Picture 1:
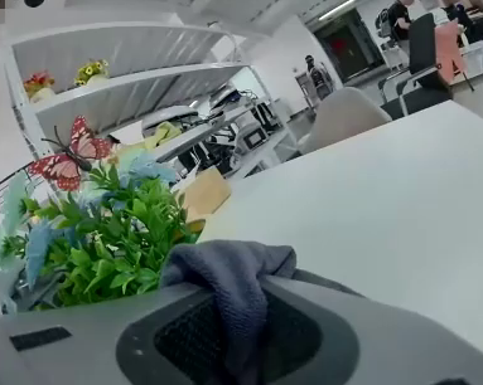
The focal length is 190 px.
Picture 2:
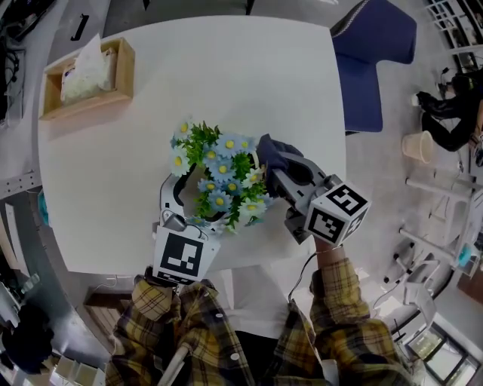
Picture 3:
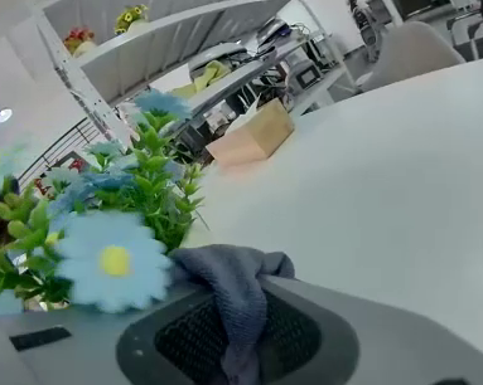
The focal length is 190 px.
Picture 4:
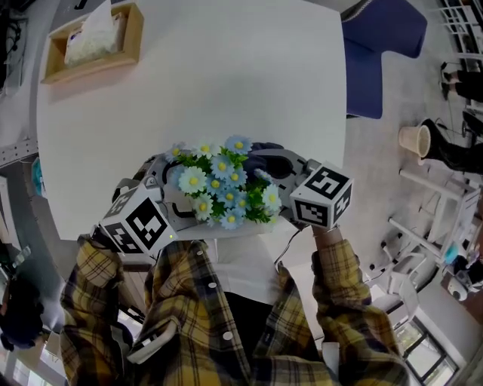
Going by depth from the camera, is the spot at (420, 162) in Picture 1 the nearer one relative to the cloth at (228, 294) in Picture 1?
No

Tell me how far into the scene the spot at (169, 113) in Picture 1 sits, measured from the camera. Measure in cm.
110.3

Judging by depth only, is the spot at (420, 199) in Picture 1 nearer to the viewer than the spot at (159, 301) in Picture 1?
No

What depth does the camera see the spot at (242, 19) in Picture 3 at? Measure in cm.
121.4

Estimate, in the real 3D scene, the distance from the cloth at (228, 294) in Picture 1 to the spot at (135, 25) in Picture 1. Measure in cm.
152.8

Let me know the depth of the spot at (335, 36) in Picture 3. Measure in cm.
373.5

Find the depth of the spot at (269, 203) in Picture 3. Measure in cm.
26.2

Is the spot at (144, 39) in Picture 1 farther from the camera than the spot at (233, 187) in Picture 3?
Yes

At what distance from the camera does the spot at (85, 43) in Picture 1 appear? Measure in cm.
74.5

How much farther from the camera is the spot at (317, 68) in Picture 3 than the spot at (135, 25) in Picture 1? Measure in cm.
62.2

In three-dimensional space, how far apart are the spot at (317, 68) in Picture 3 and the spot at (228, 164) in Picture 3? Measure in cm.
163.2

